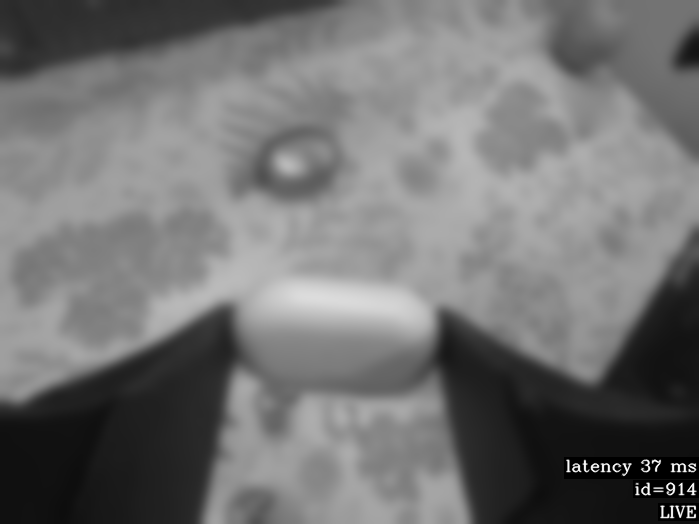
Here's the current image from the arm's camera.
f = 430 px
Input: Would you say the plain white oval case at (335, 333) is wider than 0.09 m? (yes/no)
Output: No
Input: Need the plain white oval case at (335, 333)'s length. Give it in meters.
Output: 0.063
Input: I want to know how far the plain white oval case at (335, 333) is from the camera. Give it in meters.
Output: 0.125
